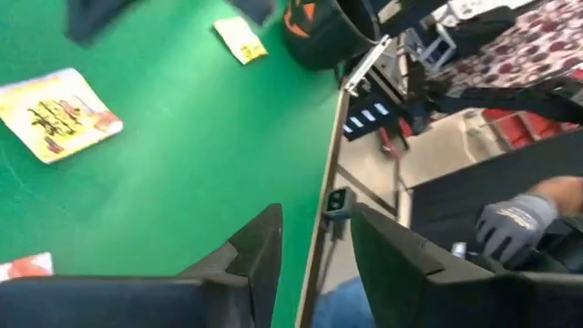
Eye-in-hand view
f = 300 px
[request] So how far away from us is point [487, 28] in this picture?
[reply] Estimated at 236.4cm.
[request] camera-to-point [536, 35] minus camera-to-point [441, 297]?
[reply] It's 220.2cm deeper.
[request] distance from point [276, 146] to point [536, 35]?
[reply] About 278.3cm, straight-line.
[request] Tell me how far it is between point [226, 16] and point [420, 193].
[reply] It comes to 223.2cm.
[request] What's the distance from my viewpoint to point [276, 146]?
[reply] About 47.2cm.
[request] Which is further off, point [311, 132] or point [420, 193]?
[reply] Point [420, 193] is further.
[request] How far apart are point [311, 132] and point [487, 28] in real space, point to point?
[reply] It comes to 260.8cm.
